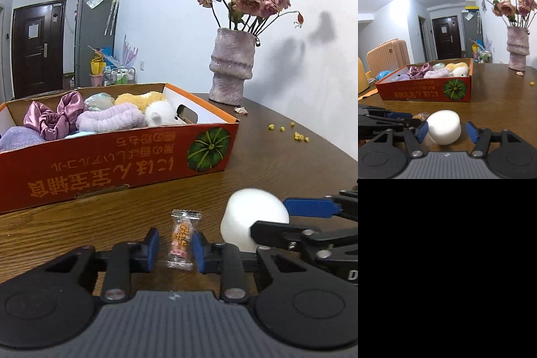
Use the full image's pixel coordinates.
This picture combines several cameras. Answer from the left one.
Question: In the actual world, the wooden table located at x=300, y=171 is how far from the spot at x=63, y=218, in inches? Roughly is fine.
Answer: 14 inches

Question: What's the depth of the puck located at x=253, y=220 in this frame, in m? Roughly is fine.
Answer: Roughly 0.15 metres.

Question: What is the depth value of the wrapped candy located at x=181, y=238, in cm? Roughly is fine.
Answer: The camera is 16 centimetres from the wrapped candy located at x=181, y=238.

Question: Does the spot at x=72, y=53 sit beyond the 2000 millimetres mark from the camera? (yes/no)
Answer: yes

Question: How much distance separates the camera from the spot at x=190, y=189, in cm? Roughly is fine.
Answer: About 23 centimetres.

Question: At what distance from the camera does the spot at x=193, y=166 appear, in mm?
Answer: It's roughly 237 millimetres from the lens.

